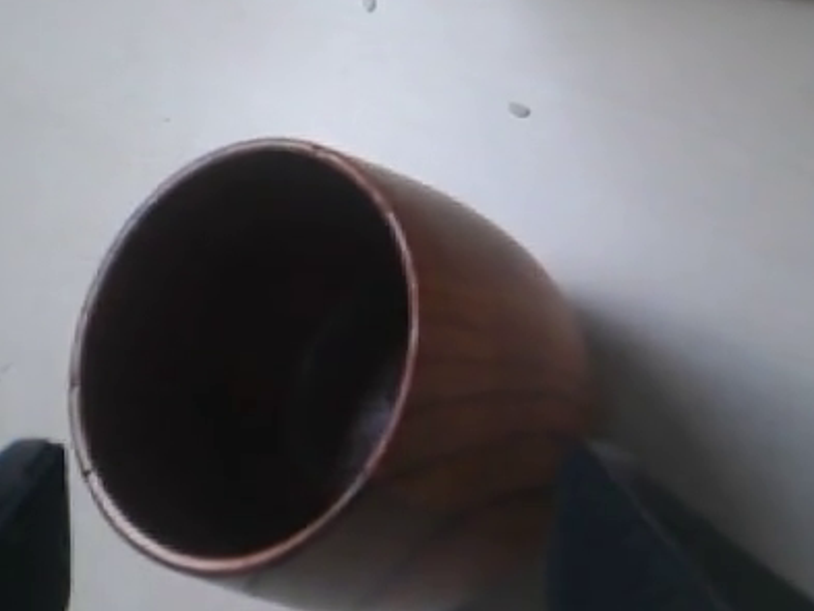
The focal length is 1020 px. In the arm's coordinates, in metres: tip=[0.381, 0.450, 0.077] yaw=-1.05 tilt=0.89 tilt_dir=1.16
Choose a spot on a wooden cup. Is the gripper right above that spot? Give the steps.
Wooden cup: pixel (330, 377)
Spot straight below the gripper: (403, 520)
Error right in the picture ≈ -0.049 m
Error up in the picture ≈ 0.033 m
Picture right, in the arm's axes = (cos(yaw), sin(yaw)) = (cos(-1.05), sin(-1.05)) = (0.498, -0.867)
Picture up, in the arm's axes = (-sin(yaw), cos(yaw)) = (0.867, 0.498)
Move = error right × picture right + error up × picture up = -0.049 × (0.498, -0.867) + 0.033 × (0.867, 0.498) = (0.004, 0.059) m
Goal = tip + move = (0.381, 0.450) + (0.004, 0.059) = (0.385, 0.509) m
Distance to move = √(0.004² + 0.059²) = 0.059 m
Lined up (within 0.02 m)? 0.059 ≥ 0.02, so no
